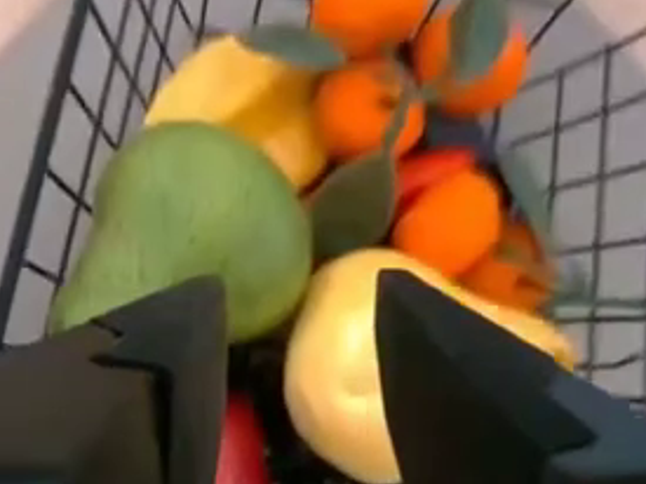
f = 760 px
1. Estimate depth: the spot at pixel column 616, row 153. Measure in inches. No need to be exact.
About 16in.
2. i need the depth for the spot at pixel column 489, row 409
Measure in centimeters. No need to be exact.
About 7cm.
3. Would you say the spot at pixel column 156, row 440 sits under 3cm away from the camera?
No.
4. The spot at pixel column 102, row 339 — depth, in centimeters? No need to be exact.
About 8cm.
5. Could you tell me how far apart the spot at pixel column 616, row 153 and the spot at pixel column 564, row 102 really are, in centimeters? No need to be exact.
About 4cm.
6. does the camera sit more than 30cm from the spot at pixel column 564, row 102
Yes.
